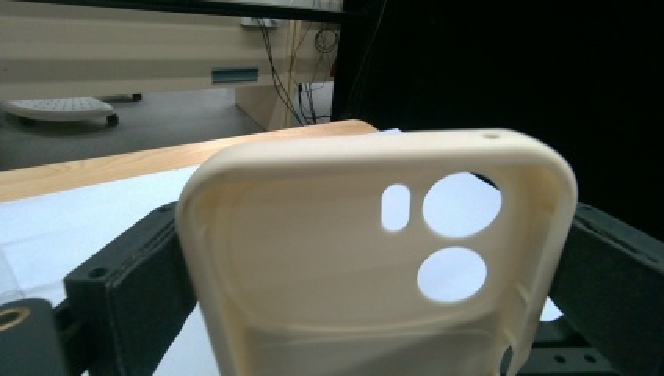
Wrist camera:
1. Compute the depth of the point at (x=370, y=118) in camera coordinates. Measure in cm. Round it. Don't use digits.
One hundred sixty-three centimetres
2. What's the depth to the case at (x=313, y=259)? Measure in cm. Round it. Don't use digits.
Eight centimetres
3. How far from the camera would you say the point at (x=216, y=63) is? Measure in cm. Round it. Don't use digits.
One hundred forty-four centimetres
